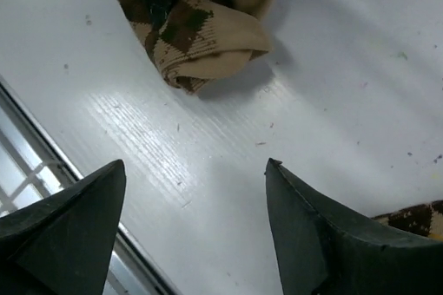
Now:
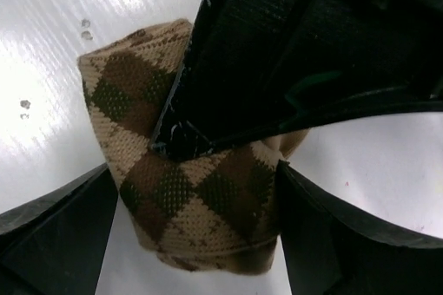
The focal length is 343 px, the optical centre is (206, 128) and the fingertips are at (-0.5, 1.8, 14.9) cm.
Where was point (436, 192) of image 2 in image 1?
[370, 51]
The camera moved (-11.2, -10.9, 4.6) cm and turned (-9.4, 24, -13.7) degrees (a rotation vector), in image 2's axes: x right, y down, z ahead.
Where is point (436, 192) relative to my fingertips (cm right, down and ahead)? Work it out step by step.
Same point in image 1: (370, 51)
Lens distortion: small
Without the rotation = (370, 51) rotated by (9.4, -24, 13.7) degrees = (238, 24)
Parallax in x = 238 - 436 = -198 px
Pixels from centre = 238 - 206 = 32 px
Depth = (focal length · move right - pixels from centre · move ahead) / parallax = (343 · (-11.2) - 32 · 4.6) / (-198) = (-3841.6 - 147.2) / (-198) = -3988.8 / (-198) = 20.1 cm
Right of the camera ≈ 13.7 cm
Down from the camera ≈ 3.8 cm
From the fingertips = (right, down, depth) - fingertips = (13.7, 3.8, 20.1) - (-0.5, 1.8, 14.9) = (14.2, 2.0, 5.2) cm
Between the fingers? no
